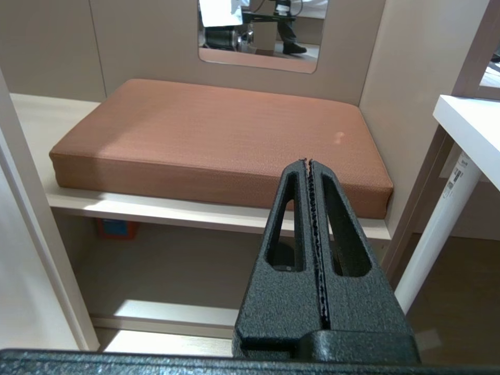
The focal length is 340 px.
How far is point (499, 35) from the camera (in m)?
0.45
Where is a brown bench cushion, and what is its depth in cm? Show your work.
Location: (179, 141)
Edges: (71, 129), (381, 162)
Size in the image = √((381 − 71)² + (162 − 129)²) = 312 px
Actual size ≈ 66.5 cm
Distance from the camera = focal length × actual size ÷ size in the image = 340 × 66.5 ÷ 312 = 72.5 cm
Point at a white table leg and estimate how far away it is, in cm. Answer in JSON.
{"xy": [463, 178], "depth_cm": 49.5}
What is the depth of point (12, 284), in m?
0.63
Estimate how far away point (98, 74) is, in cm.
97.7
